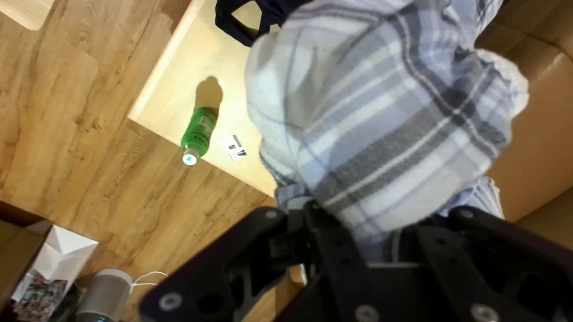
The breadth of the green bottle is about 6.0 centimeters.
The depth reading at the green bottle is 77.6 centimeters.
